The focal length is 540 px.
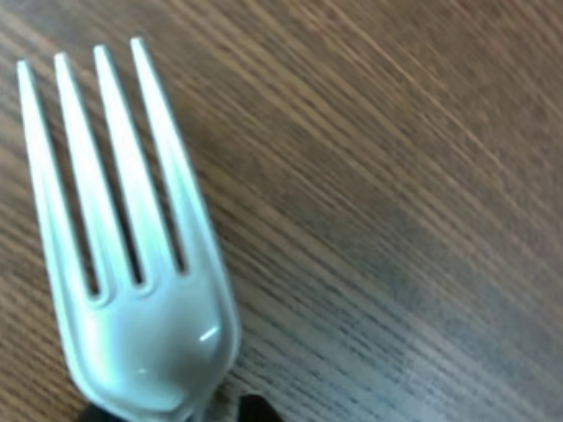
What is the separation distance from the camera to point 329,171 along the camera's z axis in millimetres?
102

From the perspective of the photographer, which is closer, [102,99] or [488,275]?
[102,99]

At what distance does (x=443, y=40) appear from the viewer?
0.348 ft

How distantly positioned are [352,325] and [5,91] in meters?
0.077

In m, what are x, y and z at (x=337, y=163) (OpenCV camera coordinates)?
(0.010, -0.009, 0.102)

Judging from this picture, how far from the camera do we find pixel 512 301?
4.79 inches

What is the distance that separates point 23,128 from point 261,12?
4.4 centimetres

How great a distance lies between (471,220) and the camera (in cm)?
11.5

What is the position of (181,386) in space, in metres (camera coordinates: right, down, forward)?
(-0.017, 0.031, 0.090)

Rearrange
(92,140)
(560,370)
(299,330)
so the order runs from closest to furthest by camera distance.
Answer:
(92,140) → (299,330) → (560,370)

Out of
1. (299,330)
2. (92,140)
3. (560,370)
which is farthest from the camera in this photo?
(560,370)

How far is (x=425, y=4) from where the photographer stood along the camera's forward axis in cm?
10.4

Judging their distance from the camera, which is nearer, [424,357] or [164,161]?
[164,161]

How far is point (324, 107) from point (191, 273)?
0.038m

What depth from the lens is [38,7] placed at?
0.079 metres

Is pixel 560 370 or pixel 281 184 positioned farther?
pixel 560 370

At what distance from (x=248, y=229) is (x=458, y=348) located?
0.054 m

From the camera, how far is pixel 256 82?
9.4 cm

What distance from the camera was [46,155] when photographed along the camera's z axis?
0.268 ft

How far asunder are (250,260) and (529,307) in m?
0.064

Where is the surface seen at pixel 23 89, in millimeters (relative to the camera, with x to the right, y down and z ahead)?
(-41, -19, 80)

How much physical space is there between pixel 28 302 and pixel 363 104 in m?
0.069

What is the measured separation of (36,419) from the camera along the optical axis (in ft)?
0.289
